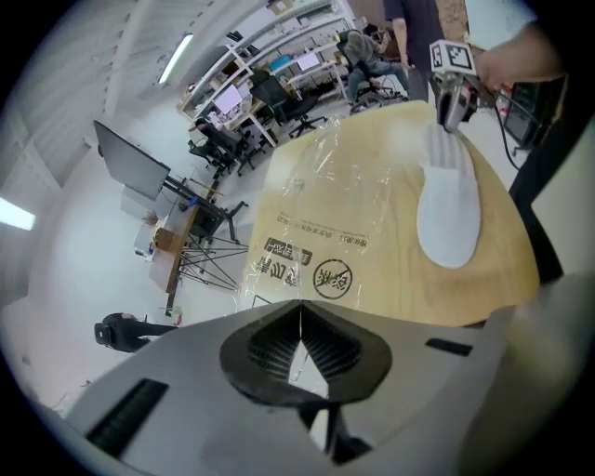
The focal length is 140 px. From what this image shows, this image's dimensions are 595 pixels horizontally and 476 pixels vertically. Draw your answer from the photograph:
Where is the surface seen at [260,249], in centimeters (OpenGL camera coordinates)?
(-9.4, -3.8, -33.8)

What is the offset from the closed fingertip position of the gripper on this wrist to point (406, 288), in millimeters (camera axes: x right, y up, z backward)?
(149, -27, -58)

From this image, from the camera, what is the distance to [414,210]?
20.3 cm

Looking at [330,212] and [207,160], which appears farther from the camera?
[207,160]

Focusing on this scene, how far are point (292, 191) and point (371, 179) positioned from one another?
7.91 inches

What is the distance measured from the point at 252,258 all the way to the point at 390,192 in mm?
342

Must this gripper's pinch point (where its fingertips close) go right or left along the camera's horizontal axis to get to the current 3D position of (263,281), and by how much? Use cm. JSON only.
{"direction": "left", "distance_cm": 8.6}

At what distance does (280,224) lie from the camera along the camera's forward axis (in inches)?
13.43

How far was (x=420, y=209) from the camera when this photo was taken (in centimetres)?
19.6

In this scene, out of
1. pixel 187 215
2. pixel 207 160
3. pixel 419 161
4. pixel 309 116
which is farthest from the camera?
pixel 207 160

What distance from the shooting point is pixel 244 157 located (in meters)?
2.388

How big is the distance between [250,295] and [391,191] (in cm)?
37.0

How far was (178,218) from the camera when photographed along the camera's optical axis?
38.74 inches

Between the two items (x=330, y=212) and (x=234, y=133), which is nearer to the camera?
(x=330, y=212)

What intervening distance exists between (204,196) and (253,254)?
10.290ft

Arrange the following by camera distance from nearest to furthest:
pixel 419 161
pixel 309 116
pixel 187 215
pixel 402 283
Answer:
pixel 402 283 < pixel 419 161 < pixel 187 215 < pixel 309 116

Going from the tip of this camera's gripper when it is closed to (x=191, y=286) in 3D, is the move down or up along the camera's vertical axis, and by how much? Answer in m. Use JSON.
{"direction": "down", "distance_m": 0.786}

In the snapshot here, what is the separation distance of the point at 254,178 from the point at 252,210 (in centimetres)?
66.1

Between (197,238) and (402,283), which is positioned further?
(197,238)

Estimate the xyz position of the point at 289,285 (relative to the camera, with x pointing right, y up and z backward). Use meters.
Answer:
(-0.018, -0.100, -0.261)

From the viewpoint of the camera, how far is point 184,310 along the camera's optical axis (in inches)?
68.10

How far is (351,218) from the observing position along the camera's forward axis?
258 millimetres

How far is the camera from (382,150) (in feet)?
0.923

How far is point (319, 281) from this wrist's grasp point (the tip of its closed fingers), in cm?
13.5

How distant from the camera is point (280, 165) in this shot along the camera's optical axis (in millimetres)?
463

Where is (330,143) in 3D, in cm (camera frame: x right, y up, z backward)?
(9.6, 27.9, -38.3)

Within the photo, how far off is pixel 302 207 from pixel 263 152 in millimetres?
2556
